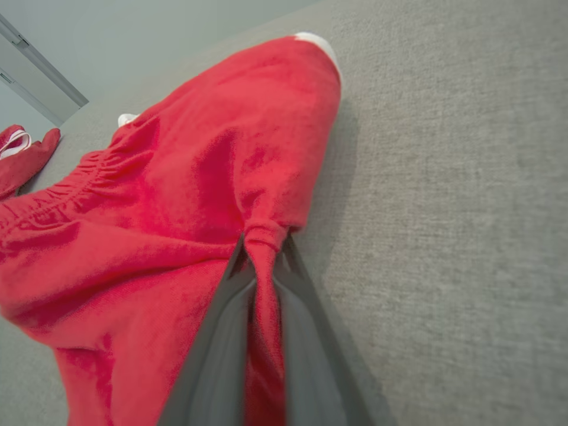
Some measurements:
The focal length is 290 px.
Camera distance of the spot at (281, 203) in inches? A rough figure will do. Roughly 4 inches.
What's the distance from my viewpoint to the spot at (371, 176) in inches? A rough figure will do. Roughly 5 inches.
How far is the spot at (410, 158) from where the picture was taken in inches? A rough figure will do. Roughly 5 inches.
the depth at the spot at (323, 89) in inches? A rough figure will do. Roughly 4 inches.
Depth reading at the spot at (546, 346) in inches? A rough figure will do. Roughly 3 inches.
Quick one: depth of the spot at (239, 105) in inches? A rough figure will do. Roughly 4 inches.
